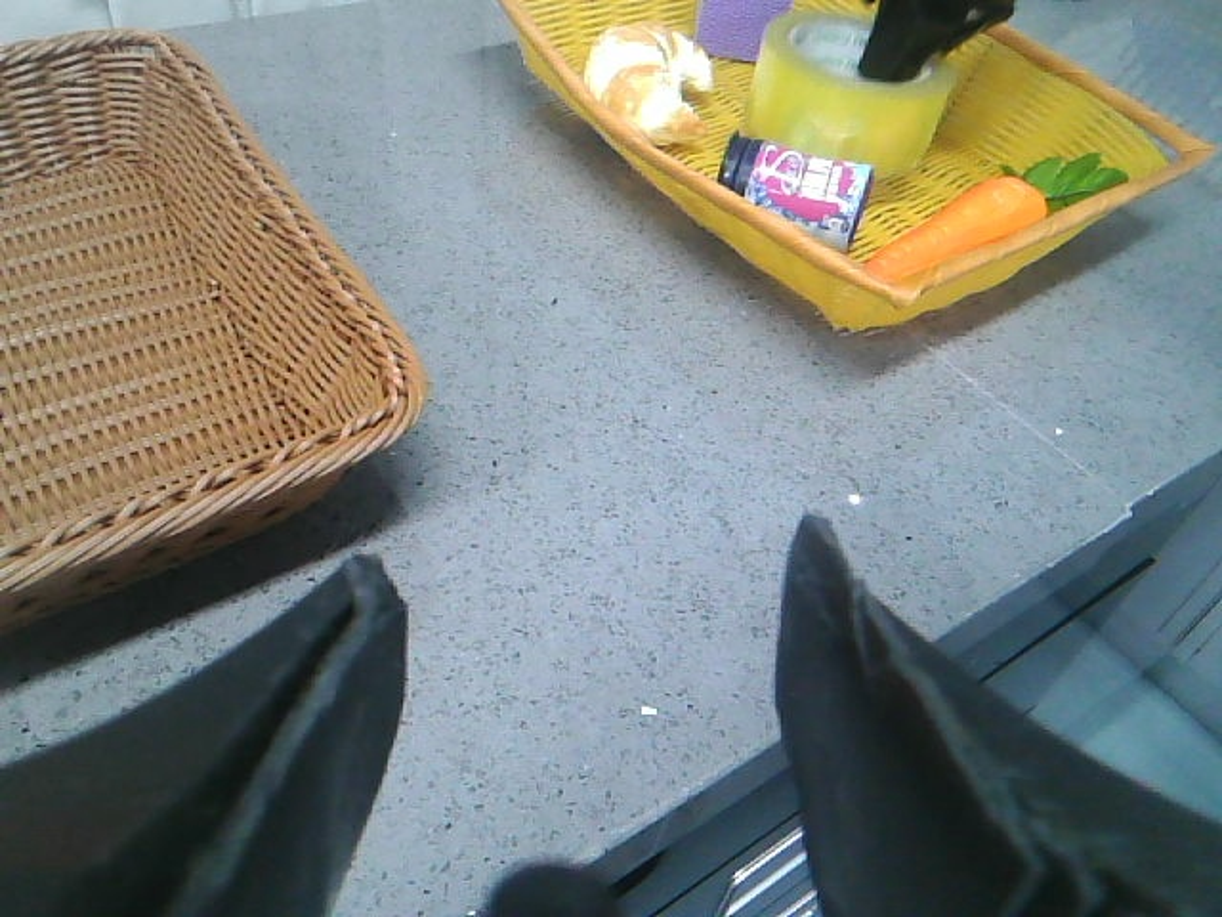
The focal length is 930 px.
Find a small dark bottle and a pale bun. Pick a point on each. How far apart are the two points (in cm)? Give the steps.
Small dark bottle: pixel (793, 182), depth ≈ 49.2 cm
Pale bun: pixel (650, 79), depth ≈ 55.6 cm
Gap in the image plane ≈ 10.6 cm
Depth gap = 55.6 - 49.2 = 6.4 cm
Distance = sqrt(gap in the image plane^2 + depth gap^2) = sqrt(10.6^2 + 6.4^2) = 12.4 cm
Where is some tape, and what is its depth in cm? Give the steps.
Location: (841, 106)
Edge pixels: (759, 58), (942, 117)
Span in pixels = sqrt((942 - 759)^2 + (117 - 58)^2) = 192 px
Real span ≈ 10.9 cm
Depth = focal length * real span / span in pixels = 930 * 10.9 / 192 = 52.8 cm
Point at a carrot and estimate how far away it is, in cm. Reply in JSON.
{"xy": [965, 228], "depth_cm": 49.1}
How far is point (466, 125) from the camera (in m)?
0.60
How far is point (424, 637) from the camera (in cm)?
33.8
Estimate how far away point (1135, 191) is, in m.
0.48
